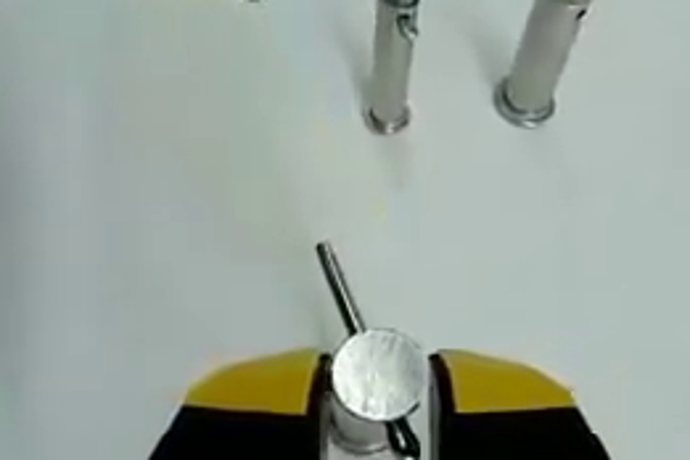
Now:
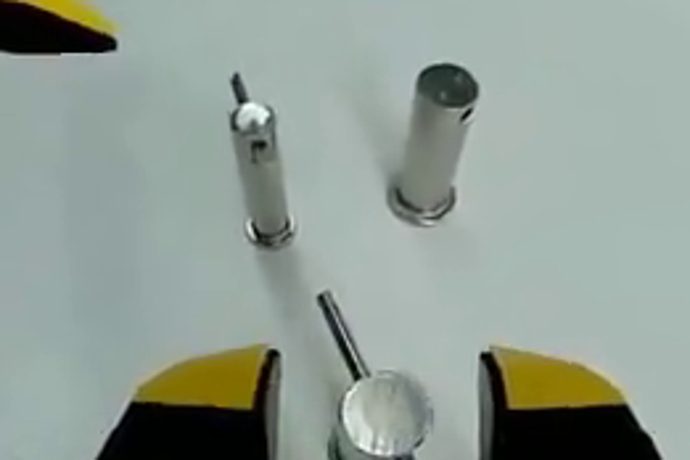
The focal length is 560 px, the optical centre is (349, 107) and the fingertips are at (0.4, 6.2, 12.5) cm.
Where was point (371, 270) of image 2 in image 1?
[477, 165]
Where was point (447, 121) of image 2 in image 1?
[562, 21]
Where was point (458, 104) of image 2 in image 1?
[575, 3]
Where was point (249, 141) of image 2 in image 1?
[396, 14]
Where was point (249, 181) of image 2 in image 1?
[383, 58]
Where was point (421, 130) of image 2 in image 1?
[536, 29]
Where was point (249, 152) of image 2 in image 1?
[394, 25]
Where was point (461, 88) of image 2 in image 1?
out of view
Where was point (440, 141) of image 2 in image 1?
[552, 42]
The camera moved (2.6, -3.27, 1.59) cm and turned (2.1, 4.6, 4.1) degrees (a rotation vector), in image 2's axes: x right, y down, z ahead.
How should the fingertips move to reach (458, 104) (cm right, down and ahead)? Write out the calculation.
Same point in image 1: (575, 3)
Lens distortion: too large to triangulate
Depth ≈ 16.9 cm
Right of the camera = (x − centre x) × depth ÷ focal length = (458 − 349) × 16.9 ÷ 560 = 3.3 cm
Down from the camera = (y − centre y) × depth ÷ focal length = (104 − 107) × 16.9 ÷ 560 = -0.1 cm
From the fingertips = (right, down, depth) − fingertips = (3.3, -0.1, 16.9) − (0.4, 6.2, 12.5) = (2.9, -6.3, 4.4) cm
Between the fingers? no
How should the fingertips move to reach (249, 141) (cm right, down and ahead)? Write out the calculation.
Same point in image 1: (396, 14)
Lens distortion: small
Without the rotation = (396, 14) rotated by (-2.1, -4.6, -4.1) degrees = (345, 34)
Disparity in y = 34 − 141 = -107 px
Pixels from centre = 34 − 107 = -73 px
Depth = (focal length × move down − pixels from centre × move ahead) ÷ disparity = (560 × (-3.27) − (-73) × 1.59) ÷ (-107) = (-1831.2 − (-116.07)) ÷ (-107) = -1715.13 ÷ (-107) = 16.0 cm
Right of the camera = (x − centre x) × depth ÷ focal length = (249 − 349) × 16.0 ÷ 560 = -2.9 cm
Down from the camera = (y − centre y) × depth ÷ focal length = (141 − 107) × 16.0 ÷ 560 = 1.0 cm
From the fingertips = (right, down, depth) − fingertips = (-2.9, 1.0, 16.0) − (0.4, 6.2, 12.5) = (-3.3, -5.2, 3.5) cm
Between the fingers? no
